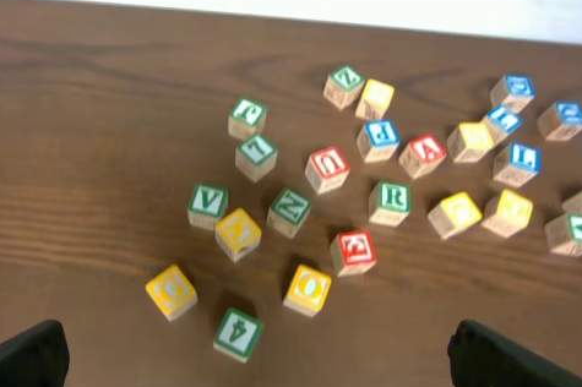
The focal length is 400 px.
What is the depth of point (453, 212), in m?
0.369
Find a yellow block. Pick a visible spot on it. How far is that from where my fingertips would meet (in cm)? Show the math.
Where the fingertips would meet: pixel (251, 343), depth ≈ 9.5 cm
Yellow block: pixel (461, 208), depth ≈ 37.2 cm
Forward = object depth - fingertip depth = 37.2 - 9.5 = 27.7 cm
Right of the fingertips ≈ 19.4 cm
Down from the fingertips ≈ -2.8 cm
Distance = √(forward² + right² + down²) = √(27.7² + 19.4² + (-2.8)²) = 33.9 cm
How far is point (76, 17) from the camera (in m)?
0.494
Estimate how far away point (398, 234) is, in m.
0.388
